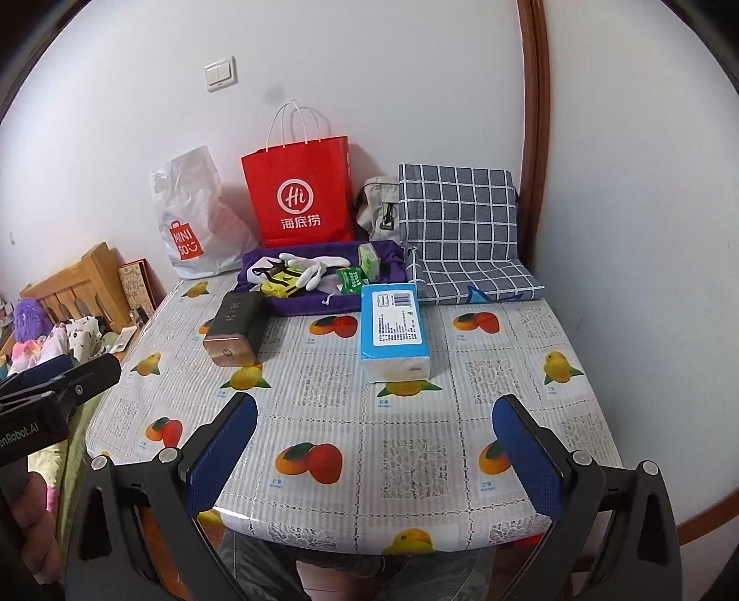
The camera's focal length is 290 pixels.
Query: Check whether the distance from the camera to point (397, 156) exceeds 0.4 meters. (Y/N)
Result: Y
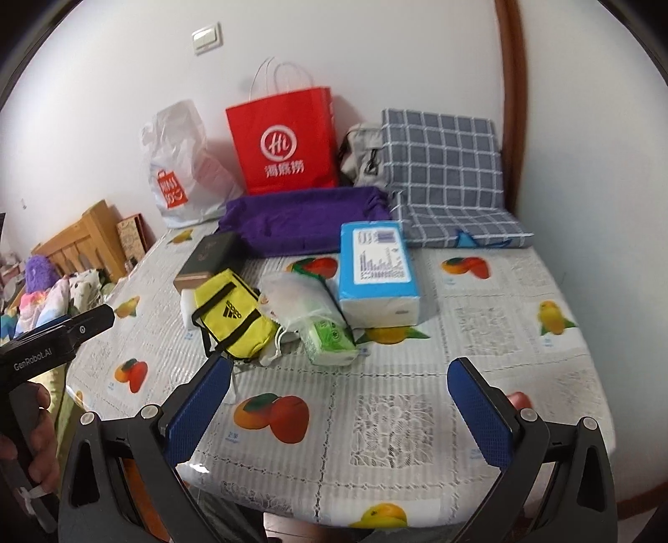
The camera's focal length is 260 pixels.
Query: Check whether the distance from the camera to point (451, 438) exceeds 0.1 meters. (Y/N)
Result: Y
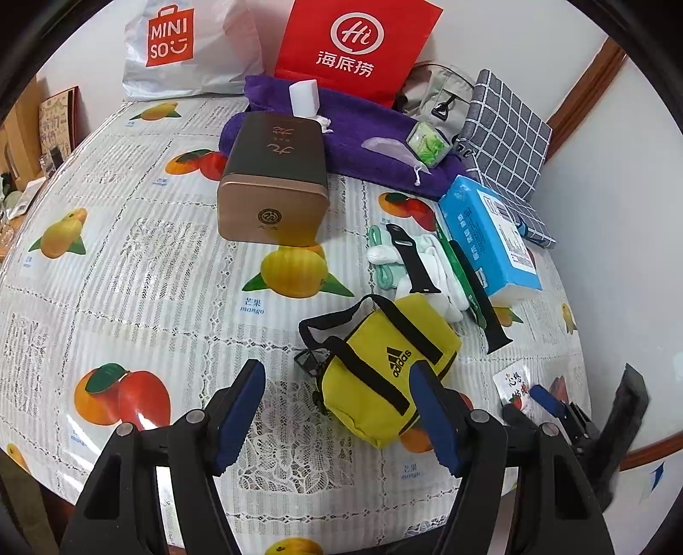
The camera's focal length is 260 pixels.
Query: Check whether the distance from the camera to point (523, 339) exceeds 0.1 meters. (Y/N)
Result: Y
